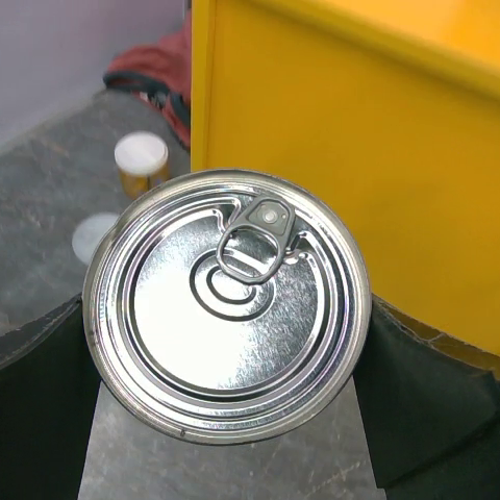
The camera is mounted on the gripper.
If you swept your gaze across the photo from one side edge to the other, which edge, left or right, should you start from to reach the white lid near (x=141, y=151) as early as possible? left
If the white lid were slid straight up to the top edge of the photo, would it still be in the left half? yes
